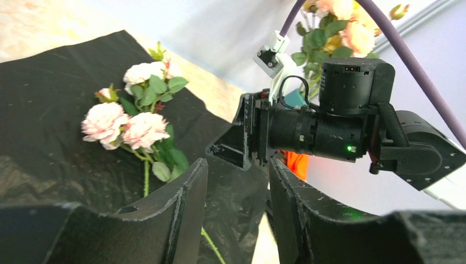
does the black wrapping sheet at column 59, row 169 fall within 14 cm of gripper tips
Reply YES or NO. NO.
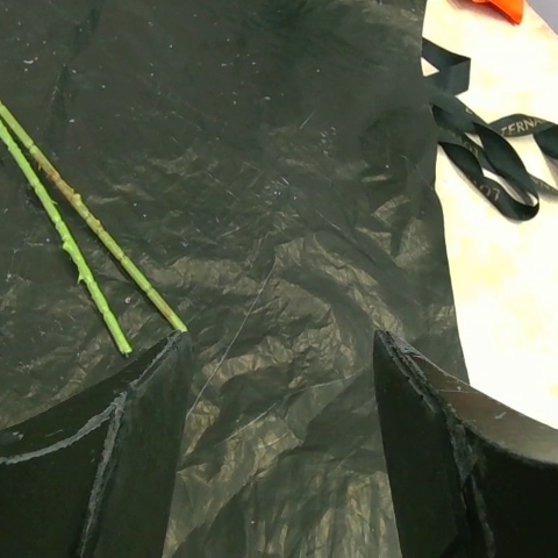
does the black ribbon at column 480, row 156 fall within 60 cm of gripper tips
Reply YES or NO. YES.
